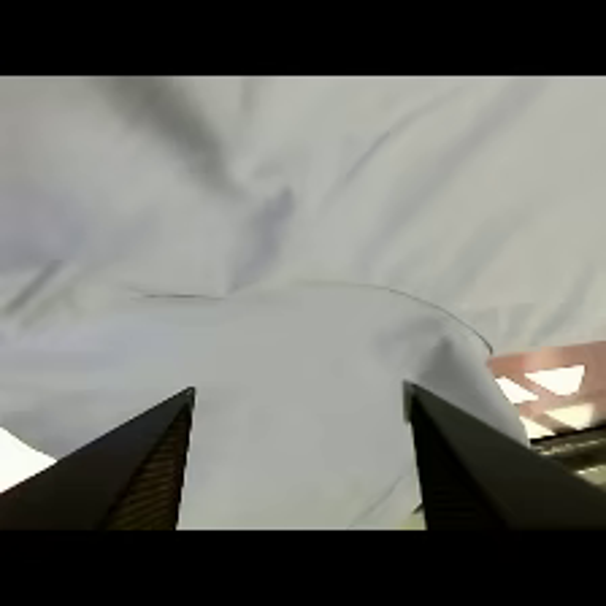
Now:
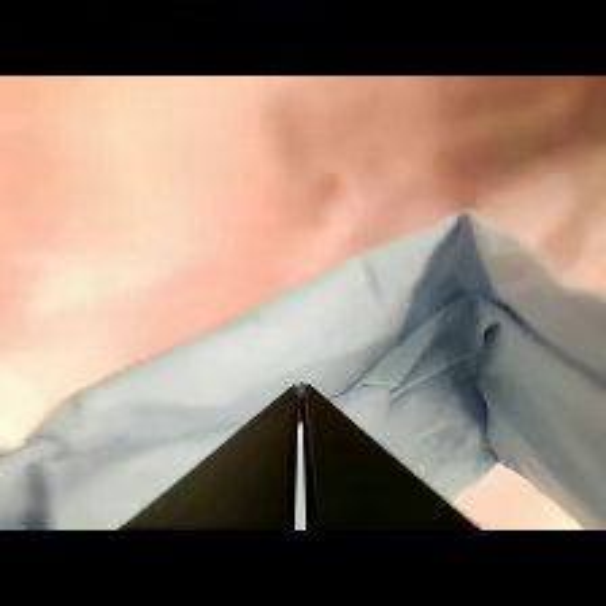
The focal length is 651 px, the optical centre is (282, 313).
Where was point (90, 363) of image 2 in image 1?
out of view
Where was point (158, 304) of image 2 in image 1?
out of view
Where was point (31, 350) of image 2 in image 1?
out of view
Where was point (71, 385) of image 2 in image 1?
out of view
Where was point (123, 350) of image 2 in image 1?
out of view
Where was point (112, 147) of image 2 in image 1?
out of view
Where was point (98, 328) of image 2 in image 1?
out of view
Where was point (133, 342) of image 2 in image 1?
out of view
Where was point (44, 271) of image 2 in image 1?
out of view
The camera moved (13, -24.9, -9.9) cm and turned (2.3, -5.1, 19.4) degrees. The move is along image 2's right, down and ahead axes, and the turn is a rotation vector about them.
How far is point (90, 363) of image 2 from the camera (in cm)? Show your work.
Same point in image 1: out of view, so can't triangulate
Estimated depth ≈ 28.8 cm
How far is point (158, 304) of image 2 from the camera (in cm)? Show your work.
Same point in image 1: out of view, so can't triangulate
Estimated depth ≈ 29.5 cm
